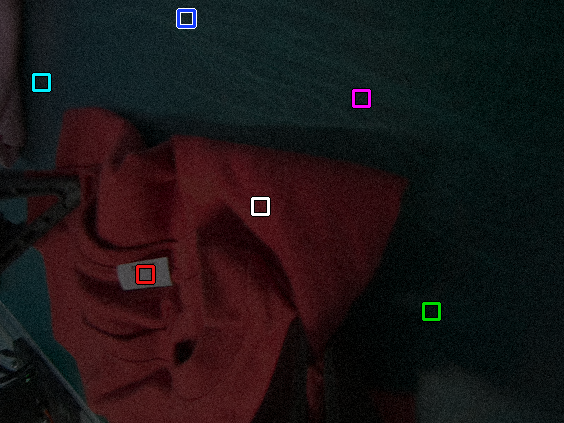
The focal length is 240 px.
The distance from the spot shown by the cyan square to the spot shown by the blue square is 19 cm.
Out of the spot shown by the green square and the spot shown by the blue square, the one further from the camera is the spot shown by the blue square.
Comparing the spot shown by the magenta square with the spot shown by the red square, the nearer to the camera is the spot shown by the magenta square.
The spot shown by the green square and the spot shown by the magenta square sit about 8 cm from each other.
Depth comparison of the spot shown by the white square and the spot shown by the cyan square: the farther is the spot shown by the cyan square.
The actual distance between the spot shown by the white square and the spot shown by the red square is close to 9 cm.
